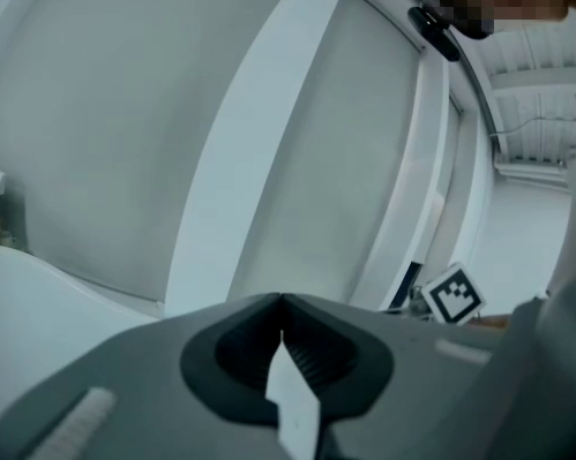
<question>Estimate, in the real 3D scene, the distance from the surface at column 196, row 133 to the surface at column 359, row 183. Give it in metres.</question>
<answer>Roughly 0.789 m.</answer>
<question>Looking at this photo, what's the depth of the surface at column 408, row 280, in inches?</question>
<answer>60.0 in or so.</answer>
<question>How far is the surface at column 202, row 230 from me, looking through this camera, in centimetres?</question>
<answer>Maybe 46.6 cm.</answer>
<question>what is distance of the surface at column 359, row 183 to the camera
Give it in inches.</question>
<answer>33.6 in.</answer>
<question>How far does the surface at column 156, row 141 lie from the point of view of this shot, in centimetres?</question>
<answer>Close to 46.7 cm.</answer>
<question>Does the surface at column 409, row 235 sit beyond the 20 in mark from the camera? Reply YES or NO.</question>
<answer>YES</answer>
